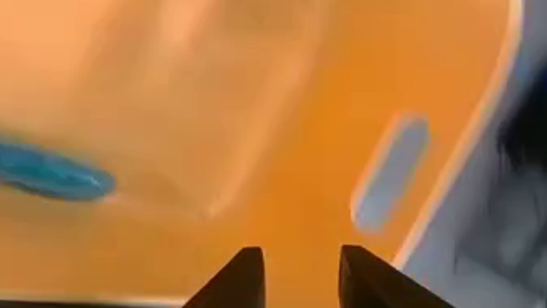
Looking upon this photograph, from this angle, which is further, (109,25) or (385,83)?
(385,83)

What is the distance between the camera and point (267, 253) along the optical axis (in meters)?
0.212

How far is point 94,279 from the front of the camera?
15.1cm

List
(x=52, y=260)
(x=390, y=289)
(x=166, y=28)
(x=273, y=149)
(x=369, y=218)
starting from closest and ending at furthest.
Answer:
(x=390, y=289)
(x=52, y=260)
(x=166, y=28)
(x=369, y=218)
(x=273, y=149)

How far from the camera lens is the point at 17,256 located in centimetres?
13.9

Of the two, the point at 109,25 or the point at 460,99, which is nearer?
the point at 109,25

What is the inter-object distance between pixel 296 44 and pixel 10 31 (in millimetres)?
110

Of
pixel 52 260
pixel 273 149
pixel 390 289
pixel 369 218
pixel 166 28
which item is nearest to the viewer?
pixel 390 289

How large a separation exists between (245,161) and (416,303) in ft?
0.506

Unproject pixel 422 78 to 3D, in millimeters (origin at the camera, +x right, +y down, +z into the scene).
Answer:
(55, -28, 199)

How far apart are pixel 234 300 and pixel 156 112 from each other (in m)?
0.124

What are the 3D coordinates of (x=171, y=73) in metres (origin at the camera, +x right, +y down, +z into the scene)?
(-0.037, -0.028, 0.188)

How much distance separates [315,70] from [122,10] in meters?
0.088

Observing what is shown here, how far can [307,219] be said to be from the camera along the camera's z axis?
0.703 ft

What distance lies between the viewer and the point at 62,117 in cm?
16.8

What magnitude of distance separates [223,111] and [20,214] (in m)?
0.086

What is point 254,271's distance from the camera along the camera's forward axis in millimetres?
91

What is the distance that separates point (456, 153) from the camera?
7.63 inches

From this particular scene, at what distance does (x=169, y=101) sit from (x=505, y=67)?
0.388 ft

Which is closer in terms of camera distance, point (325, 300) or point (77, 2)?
point (77, 2)

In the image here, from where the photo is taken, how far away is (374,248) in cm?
20.2

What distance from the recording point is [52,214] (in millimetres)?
167

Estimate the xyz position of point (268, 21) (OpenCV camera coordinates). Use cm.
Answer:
(-0.2, -5.1, 20.7)
